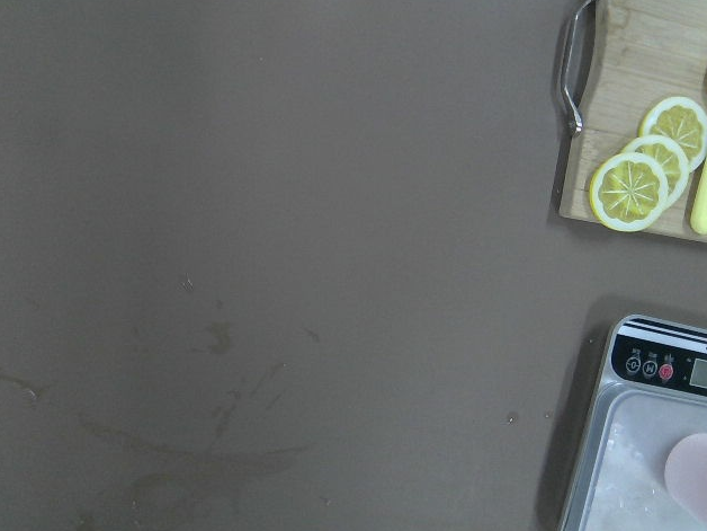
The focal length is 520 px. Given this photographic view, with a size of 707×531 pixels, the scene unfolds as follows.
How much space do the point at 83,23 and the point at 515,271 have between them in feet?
1.131

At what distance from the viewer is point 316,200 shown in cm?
37.3

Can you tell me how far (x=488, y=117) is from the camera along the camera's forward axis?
38.5cm

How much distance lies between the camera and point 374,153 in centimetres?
37.6

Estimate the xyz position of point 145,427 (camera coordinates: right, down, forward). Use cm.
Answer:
(-14.6, 11.4, 37.0)

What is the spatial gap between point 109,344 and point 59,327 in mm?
35

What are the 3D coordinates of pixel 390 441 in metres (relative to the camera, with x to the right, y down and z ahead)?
(0.028, 0.133, 0.397)

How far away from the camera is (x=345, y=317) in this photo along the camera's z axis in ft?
1.258

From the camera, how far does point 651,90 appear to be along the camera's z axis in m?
0.382

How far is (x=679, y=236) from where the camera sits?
1.313ft

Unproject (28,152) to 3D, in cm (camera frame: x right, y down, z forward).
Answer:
(-21.3, -7.4, 34.3)

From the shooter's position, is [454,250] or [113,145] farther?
[454,250]

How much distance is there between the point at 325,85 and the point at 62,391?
0.915 ft

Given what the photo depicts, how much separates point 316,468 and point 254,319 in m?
0.122

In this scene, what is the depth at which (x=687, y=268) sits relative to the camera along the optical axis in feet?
1.378

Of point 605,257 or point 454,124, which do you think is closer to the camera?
point 454,124

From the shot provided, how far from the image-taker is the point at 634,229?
38.4 centimetres

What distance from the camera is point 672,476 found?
377mm

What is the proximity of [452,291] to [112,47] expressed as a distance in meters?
0.288

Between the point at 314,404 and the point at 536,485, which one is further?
the point at 536,485

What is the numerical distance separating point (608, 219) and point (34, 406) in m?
0.425
